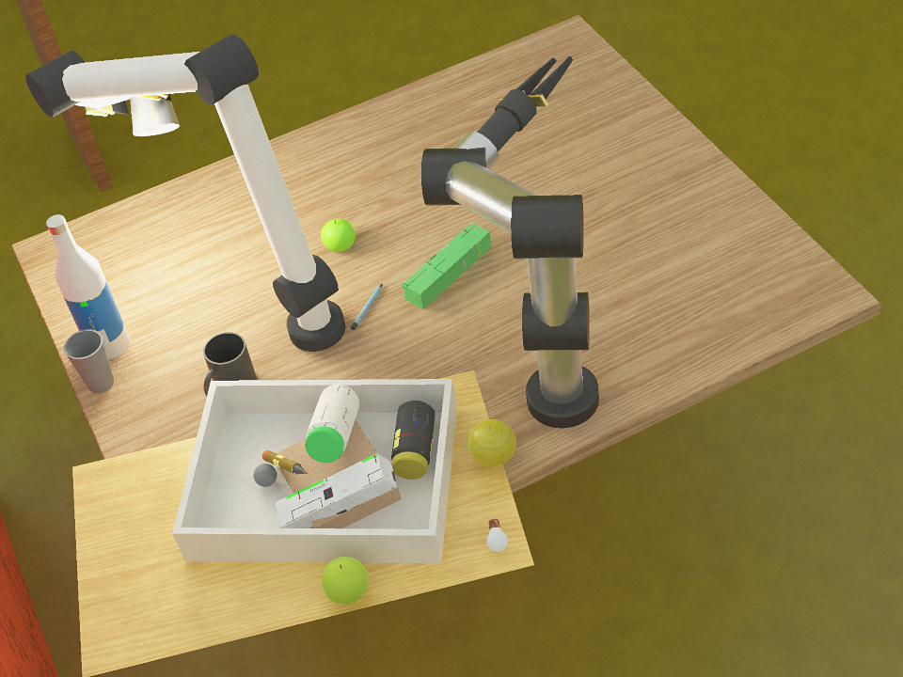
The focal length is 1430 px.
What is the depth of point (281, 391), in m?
2.33
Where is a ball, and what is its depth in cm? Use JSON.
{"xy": [264, 475], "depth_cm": 224.9}
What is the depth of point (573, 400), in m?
2.28
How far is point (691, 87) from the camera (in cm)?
377.7
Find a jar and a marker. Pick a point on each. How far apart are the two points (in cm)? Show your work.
Jar: at (331, 423), depth ≈ 218.3 cm
Marker: at (283, 463), depth ≈ 221.3 cm
Offset in the image plane ≈ 9.9 cm
Depth offset = 221.3 - 218.3 = 3.0 cm
Distance = √(offset in the image plane² + depth offset²) = √(9.9² + 3.0²) = 10.3 cm
